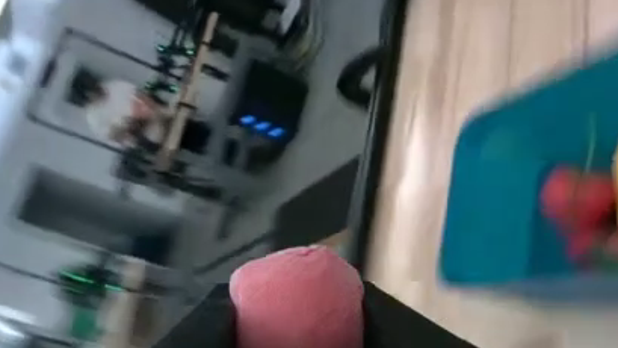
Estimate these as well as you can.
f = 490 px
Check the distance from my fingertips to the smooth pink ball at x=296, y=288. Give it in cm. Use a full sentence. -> The gap from the gripper tips to the smooth pink ball at x=296, y=288 is around 1.9 cm.
